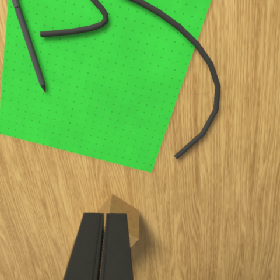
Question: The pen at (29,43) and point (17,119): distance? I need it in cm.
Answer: about 10.6 centimeters

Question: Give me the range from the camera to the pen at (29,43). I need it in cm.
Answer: about 32.8 centimeters

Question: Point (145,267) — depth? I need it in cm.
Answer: about 48.2 centimeters

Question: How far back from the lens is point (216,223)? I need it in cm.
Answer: about 44.3 centimeters

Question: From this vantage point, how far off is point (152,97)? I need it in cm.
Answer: about 36.2 centimeters

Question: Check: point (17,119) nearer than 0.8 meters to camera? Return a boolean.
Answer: true

